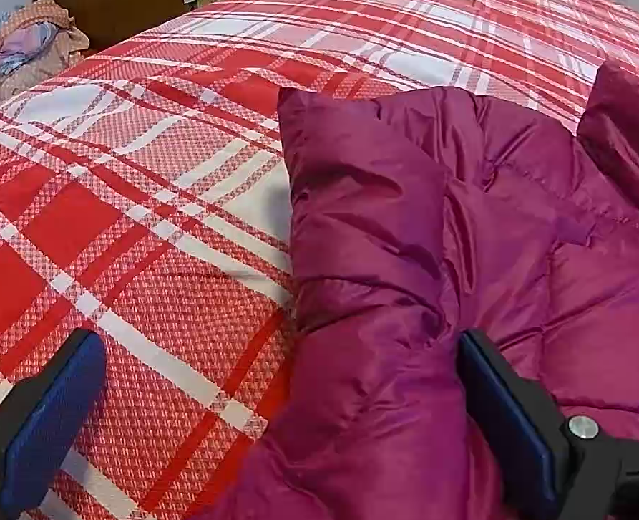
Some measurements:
At what distance from the camera does the point at (59, 3) appear? Measure in centimetres. No need to be exact.
Answer:
121 cm
What distance is the point at (551, 307) from the camera at? Measure in centimetres. No need to be exact.
Answer:
13 cm
For this image, determine the depth of the point at (222, 321). Measure in centimetres. No need to be exact.
Answer:
13 cm
